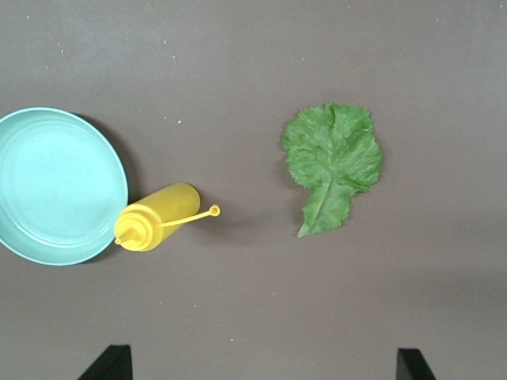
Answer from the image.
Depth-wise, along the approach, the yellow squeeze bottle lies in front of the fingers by 27 cm.
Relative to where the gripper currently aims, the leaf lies 6 cm right and 6 cm up.
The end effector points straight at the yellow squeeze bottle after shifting 13 cm left and 1 cm up.
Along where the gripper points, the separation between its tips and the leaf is 38 cm.
